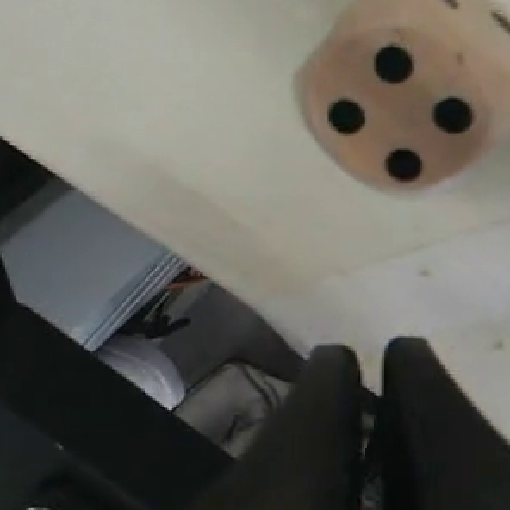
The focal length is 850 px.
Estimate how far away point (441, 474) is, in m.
0.080
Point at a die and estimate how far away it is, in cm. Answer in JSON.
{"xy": [416, 81], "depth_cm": 13.0}
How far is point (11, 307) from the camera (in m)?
0.184
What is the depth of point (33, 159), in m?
0.185
